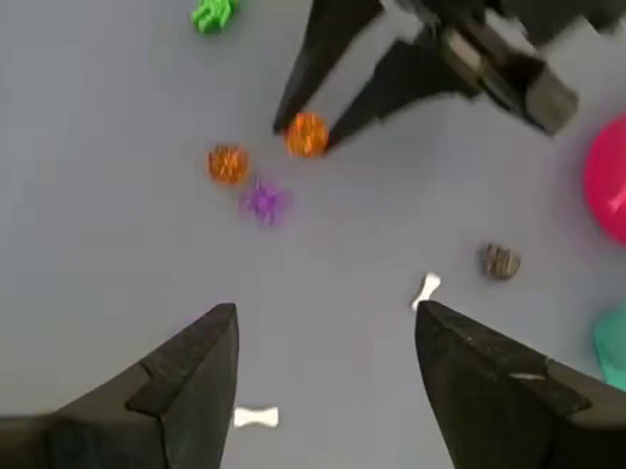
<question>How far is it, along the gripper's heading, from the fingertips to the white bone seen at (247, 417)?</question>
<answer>11.1 cm.</answer>
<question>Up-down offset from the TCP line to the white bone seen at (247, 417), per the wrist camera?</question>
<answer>Down by 12.0 cm.</answer>
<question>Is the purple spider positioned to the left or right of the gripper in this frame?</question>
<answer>Left.</answer>
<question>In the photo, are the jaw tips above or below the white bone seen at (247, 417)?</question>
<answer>Above.</answer>
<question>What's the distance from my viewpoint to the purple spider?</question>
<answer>26.7 cm.</answer>
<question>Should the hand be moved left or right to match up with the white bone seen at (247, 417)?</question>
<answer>Left.</answer>
